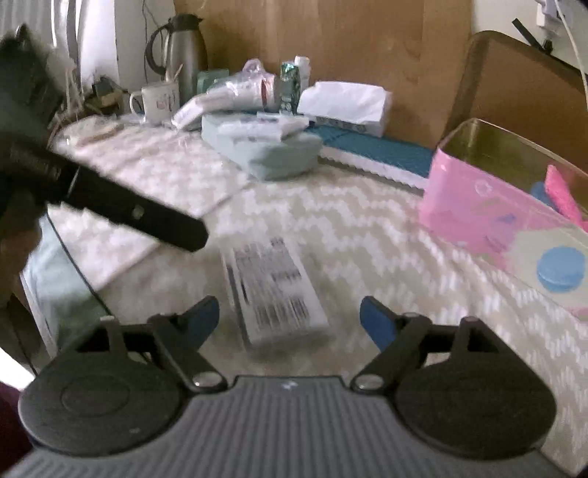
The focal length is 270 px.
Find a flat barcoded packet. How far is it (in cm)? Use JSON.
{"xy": [271, 284], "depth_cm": 17.2}
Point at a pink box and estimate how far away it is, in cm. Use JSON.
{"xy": [507, 205], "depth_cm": 15.3}
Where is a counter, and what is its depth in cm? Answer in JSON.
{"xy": [367, 227], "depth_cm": 21.5}
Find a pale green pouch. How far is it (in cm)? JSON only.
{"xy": [271, 154], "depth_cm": 26.0}
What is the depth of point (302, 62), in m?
0.430
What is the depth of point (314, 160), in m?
0.281
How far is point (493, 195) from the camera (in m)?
0.160
